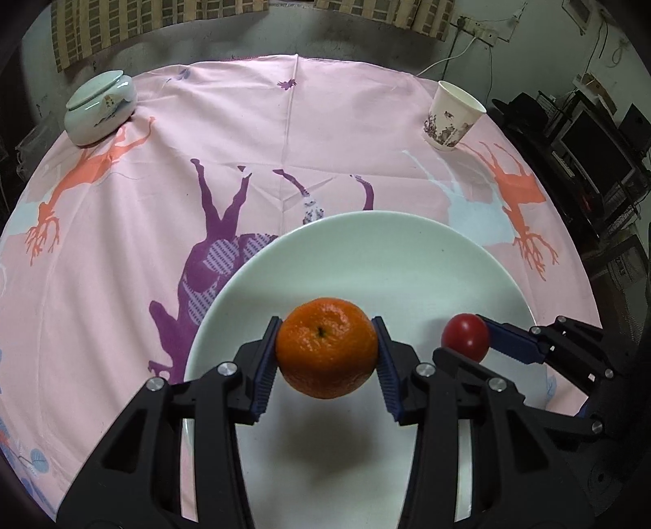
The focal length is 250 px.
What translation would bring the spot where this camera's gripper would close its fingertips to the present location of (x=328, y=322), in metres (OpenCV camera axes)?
(0.001, -0.010, -0.034)

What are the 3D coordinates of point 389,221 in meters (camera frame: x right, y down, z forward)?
(0.045, -0.026, 0.173)

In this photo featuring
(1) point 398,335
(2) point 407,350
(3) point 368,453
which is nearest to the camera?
(2) point 407,350

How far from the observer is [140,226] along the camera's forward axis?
0.170 metres

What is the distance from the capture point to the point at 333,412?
13.1cm

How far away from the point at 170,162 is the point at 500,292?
13.06 inches

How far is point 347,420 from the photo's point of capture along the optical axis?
0.423ft

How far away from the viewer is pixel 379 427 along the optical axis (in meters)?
0.129

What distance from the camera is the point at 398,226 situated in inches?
6.86

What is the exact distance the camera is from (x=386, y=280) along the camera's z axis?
0.174 meters

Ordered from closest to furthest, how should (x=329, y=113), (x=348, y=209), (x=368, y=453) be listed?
(x=368, y=453)
(x=348, y=209)
(x=329, y=113)

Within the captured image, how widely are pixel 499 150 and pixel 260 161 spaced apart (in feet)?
1.230

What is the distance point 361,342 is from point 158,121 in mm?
350

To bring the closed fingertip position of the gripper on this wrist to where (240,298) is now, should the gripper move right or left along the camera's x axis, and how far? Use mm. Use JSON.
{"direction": "left", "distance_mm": 47}

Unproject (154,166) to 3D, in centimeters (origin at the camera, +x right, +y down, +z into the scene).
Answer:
(-18.3, -9.8, 20.7)

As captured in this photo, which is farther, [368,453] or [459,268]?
[459,268]

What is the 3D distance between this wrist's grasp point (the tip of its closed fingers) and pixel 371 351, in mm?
38

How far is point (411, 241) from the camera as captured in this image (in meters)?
0.177

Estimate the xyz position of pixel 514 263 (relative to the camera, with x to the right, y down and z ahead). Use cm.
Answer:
(20.2, 0.5, 21.2)

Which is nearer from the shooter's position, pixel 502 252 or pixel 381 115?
pixel 502 252

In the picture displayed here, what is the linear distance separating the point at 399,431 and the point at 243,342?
4.52 inches

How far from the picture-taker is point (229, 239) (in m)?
0.181

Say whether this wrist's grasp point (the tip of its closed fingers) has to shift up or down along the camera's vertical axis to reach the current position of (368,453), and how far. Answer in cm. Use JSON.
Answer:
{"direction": "down", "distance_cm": 8.7}

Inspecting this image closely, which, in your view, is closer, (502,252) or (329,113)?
(502,252)

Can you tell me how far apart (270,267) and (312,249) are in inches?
1.15

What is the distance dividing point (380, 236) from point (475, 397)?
12.6 centimetres

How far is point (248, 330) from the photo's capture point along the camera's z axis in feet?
0.439
